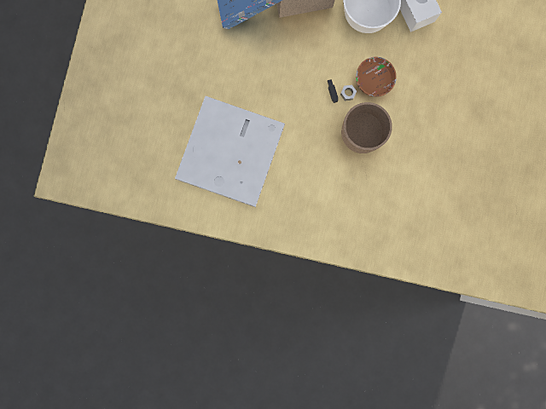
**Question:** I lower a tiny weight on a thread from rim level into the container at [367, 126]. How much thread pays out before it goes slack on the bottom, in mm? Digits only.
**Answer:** 49

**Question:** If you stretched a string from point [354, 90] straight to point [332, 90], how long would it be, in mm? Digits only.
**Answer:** 41

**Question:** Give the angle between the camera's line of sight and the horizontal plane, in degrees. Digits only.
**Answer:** 85

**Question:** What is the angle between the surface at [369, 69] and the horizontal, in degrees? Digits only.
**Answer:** 1

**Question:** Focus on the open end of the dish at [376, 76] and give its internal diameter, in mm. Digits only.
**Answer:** 72

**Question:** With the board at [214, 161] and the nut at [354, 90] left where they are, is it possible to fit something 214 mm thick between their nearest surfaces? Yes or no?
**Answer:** No.

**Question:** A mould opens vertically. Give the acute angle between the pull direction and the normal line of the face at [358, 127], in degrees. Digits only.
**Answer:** 0

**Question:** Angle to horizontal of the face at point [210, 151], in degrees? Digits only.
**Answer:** 0

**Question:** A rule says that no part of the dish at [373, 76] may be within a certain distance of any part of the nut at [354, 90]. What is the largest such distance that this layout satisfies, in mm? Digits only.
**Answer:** 8

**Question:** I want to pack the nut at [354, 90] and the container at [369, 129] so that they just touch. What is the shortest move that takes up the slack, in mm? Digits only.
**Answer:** 23

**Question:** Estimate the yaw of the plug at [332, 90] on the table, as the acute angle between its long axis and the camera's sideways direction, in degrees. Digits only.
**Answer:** 74

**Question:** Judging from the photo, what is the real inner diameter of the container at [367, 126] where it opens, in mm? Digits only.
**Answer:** 79

